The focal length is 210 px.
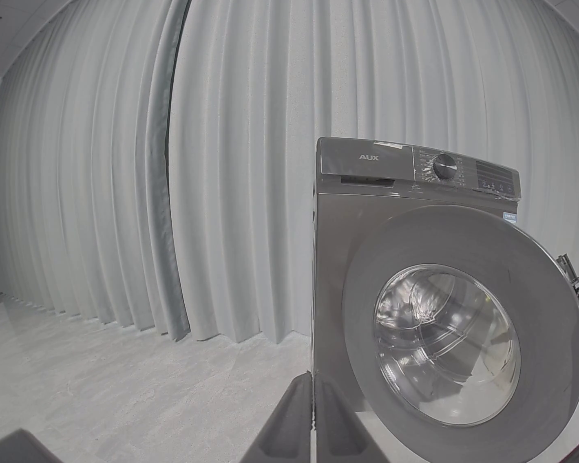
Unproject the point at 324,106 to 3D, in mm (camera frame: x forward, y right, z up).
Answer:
(864, 143, 552)

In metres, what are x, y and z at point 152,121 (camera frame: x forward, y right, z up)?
(0.858, -0.637, 0.526)

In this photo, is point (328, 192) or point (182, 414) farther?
point (182, 414)

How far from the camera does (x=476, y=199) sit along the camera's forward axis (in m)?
0.422

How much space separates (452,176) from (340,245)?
1.045 ft

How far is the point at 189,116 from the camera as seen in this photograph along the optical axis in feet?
2.918

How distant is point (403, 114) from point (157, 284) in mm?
1392

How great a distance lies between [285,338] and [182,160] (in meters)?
1.008

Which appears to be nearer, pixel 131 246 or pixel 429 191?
pixel 429 191

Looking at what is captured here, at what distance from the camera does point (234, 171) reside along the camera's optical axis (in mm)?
923

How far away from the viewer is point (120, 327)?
1081 millimetres

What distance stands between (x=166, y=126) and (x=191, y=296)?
2.747 ft

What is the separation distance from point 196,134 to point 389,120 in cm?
88.8

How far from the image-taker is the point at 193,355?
35.21 inches

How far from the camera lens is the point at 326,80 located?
2.803ft

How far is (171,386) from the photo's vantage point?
678 millimetres

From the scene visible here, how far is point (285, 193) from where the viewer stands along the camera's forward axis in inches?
37.96

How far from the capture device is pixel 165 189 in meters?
0.951

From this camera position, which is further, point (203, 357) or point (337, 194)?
point (203, 357)

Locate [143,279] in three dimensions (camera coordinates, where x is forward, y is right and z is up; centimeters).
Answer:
(104.8, -82.9, -24.5)

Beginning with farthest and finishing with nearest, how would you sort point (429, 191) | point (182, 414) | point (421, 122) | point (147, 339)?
point (147, 339), point (421, 122), point (182, 414), point (429, 191)

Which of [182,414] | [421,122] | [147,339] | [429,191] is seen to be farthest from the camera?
[147,339]

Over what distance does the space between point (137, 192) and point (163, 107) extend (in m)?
0.431
